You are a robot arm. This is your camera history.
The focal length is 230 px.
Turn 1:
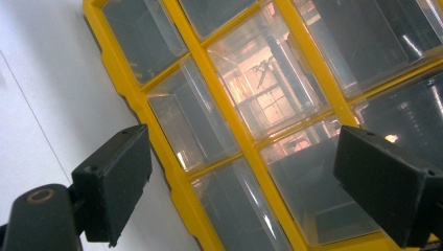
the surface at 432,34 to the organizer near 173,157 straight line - 10.4 in
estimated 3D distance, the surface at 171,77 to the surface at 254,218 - 7.3 in
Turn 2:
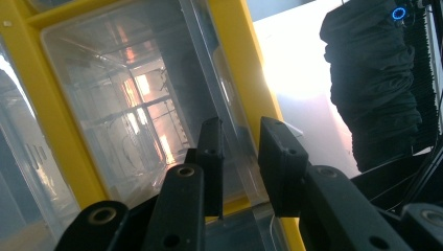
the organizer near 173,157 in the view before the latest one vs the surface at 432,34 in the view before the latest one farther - The organizer near 173,157 in the view before the latest one
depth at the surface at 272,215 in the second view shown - 3.8 in
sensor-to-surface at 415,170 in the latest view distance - 53.9 in
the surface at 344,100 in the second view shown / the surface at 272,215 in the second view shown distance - 62.8 in
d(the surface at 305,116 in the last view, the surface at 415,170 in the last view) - 29.8 in
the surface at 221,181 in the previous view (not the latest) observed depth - 10.2 in
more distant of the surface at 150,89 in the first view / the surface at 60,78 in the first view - The surface at 150,89 in the first view
